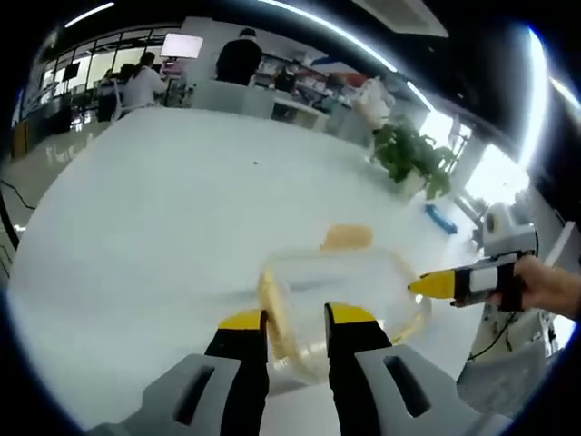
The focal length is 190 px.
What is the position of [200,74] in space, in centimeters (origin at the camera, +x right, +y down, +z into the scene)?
(-169.5, -253.9, 237.7)

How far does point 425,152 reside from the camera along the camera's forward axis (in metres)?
0.546

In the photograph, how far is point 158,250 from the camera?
191 millimetres

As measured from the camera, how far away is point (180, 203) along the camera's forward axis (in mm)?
266

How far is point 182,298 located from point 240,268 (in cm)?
8.1

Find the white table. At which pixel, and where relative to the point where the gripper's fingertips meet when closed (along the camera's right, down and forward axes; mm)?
[154,218], offset (-202, -51, 100)

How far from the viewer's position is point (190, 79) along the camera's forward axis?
91.29 inches

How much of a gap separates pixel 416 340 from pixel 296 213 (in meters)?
0.298

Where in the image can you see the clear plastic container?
(340,291)

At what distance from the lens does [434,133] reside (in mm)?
3540

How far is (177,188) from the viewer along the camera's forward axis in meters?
0.292

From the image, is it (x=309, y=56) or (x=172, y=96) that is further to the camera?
(x=309, y=56)

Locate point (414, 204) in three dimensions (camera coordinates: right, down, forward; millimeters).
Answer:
(479, -56, 673)

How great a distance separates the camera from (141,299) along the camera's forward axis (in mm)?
137

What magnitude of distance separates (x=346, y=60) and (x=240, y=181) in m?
4.700

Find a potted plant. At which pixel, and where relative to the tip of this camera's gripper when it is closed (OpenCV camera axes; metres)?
(413, 159), offset (0.411, -0.256, 0.434)

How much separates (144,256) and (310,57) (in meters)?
4.843

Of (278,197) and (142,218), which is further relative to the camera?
(278,197)

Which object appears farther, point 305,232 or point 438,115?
point 438,115

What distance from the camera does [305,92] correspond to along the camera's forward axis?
12.079ft
